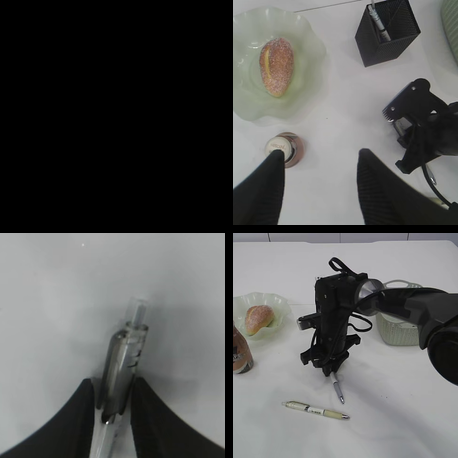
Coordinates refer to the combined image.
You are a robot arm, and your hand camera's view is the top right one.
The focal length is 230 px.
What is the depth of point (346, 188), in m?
0.434
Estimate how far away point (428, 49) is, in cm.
48.9
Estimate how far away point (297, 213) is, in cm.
42.5
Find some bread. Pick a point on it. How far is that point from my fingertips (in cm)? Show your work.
Where the fingertips would meet: pixel (321, 165), depth ~ 12.0 cm
Bread: pixel (277, 65), depth ~ 41.0 cm
Forward = object depth - fingertip depth = 41.0 - 12.0 = 29.0 cm
Right of the fingertips ~ -7.2 cm
Down from the fingertips ~ -10.1 cm
Total distance = sqrt(forward**2 + right**2 + down**2) = sqrt(29.0**2 + (-7.2)**2 + (-10.1)**2) = 31.5 cm
